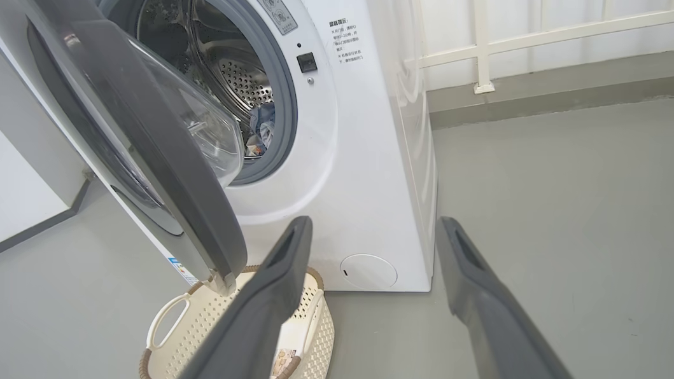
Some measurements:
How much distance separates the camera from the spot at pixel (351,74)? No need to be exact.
~36cm
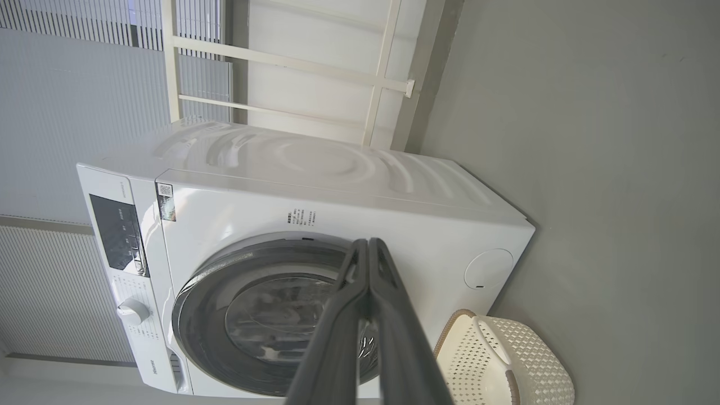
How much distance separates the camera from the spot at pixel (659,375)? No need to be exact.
~31cm
